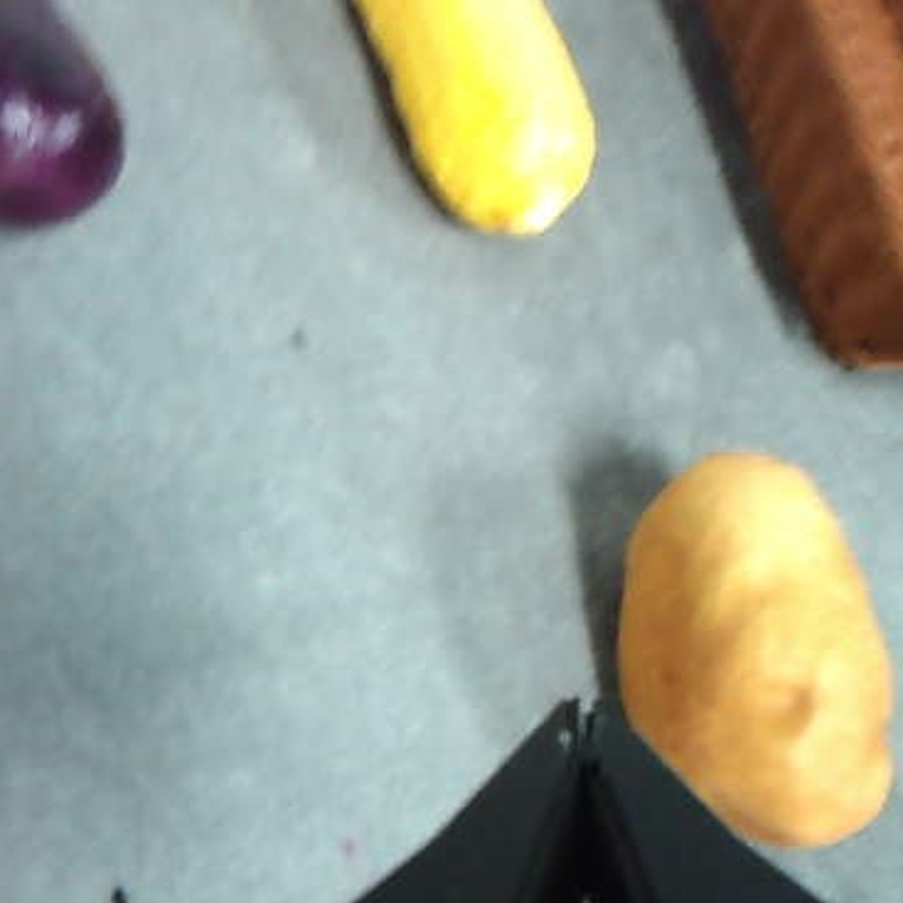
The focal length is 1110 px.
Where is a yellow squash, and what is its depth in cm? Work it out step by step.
Pixel: (461, 67)
Opposite edges: (389, 94), (556, 30)
Size in the image = sqrt((556 - 389)^2 + (94 - 30)^2) = 179 px
True size: about 4.7 cm
Depth = focal length * true size / size in the image = 1110 * 4.7 / 179 = 29.1 cm
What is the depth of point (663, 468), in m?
0.316
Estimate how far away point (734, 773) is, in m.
0.237
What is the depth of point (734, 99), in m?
0.413
